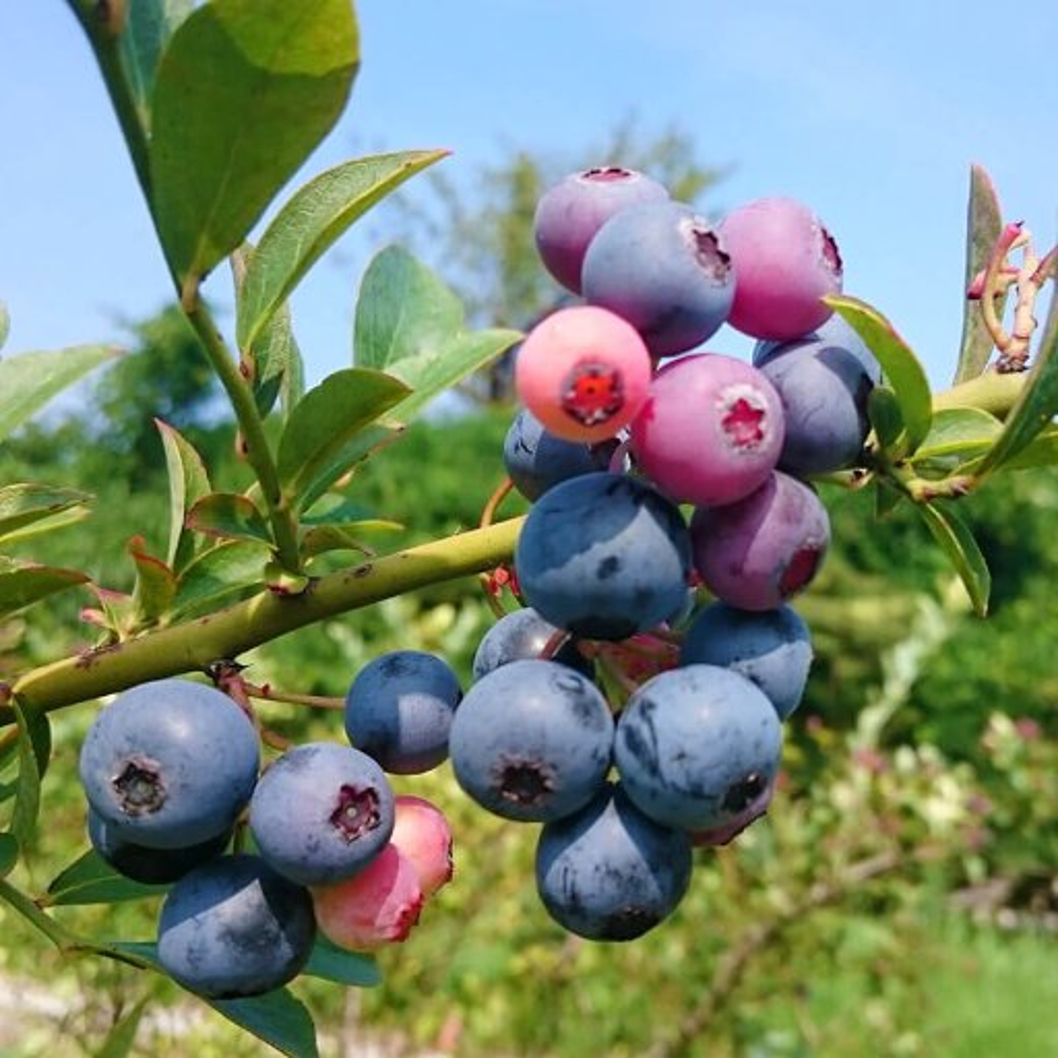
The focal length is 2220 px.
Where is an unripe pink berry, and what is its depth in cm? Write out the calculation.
Pixel: (709, 428)
Endpoints: (660, 488), (757, 370)
Size in the image = sqrt((757 - 660)**2 + (488 - 370)**2) = 153 px
Actual size ~ 1.3 cm
Distance from the camera = focal length * actual size / size in the image = 2220 * 1.3 / 153 = 18.9 cm
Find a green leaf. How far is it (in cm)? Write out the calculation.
Pixel: (976, 263)
Endpoints: (972, 377), (982, 168)
Size in the image = sqrt((982 - 972)**2 + (377 - 168)**2) = 209 px
Actual size ~ 2.2 cm
Distance from the camera = focal length * actual size / size in the image = 2220 * 2.2 / 209 = 23.4 cm
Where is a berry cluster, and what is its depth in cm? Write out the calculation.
Pixel: (662, 540)
Endpoints: (594, 937), (711, 224)
Size in the image = sqrt((711 - 594)**2 + (937 - 224)**2) = 723 px
Actual size ~ 6.5 cm
Distance from the camera = focal length * actual size / size in the image = 2220 * 6.5 / 723 = 20.0 cm
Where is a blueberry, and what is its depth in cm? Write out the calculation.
Pixel: (170, 763)
Endpoints: (85, 788), (257, 738)
Size in the image = sqrt((257 - 85)**2 + (788 - 738)**2) = 179 px
Actual size ~ 1.6 cm
Distance from the camera = focal length * actual size / size in the image = 2220 * 1.6 / 179 = 19.8 cm
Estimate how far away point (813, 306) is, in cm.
20.9
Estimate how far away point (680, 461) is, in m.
0.195
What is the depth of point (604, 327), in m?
0.193
